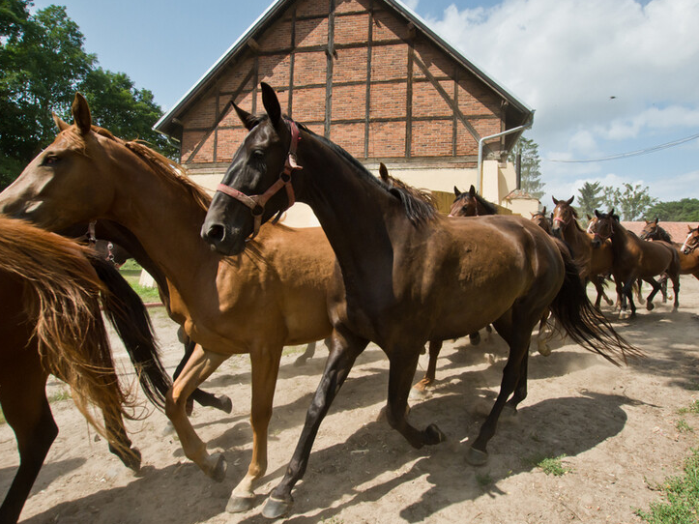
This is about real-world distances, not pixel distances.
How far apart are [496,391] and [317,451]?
2105mm

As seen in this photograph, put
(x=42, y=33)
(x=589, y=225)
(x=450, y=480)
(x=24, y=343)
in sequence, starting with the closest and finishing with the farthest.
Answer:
1. (x=24, y=343)
2. (x=450, y=480)
3. (x=589, y=225)
4. (x=42, y=33)

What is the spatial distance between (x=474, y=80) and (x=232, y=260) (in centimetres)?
1097

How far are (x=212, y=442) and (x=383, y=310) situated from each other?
6.85 feet

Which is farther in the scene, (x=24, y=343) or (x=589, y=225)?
(x=589, y=225)

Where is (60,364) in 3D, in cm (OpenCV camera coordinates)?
(-145, 52, 208)

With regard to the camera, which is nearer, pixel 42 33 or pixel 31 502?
pixel 31 502

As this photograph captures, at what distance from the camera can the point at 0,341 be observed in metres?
2.08

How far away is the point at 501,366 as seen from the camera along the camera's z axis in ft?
16.3

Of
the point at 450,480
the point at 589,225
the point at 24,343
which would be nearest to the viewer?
the point at 24,343

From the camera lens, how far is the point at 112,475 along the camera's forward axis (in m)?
2.88

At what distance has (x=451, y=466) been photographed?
276 centimetres

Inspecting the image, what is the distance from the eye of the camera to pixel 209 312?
2.56 meters

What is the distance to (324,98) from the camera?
12.5 metres

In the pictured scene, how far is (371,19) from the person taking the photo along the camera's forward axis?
12.4 m

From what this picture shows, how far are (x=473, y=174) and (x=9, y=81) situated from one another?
20.5m

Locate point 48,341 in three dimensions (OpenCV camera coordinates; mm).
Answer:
(-1406, 374, 1950)

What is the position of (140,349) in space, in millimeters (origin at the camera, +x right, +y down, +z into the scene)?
(-1487, 626, 2939)

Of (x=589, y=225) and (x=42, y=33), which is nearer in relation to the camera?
(x=589, y=225)

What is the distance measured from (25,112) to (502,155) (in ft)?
73.7

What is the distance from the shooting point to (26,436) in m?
2.25

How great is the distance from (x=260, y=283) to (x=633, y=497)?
2.66 meters

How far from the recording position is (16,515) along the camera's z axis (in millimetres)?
2277
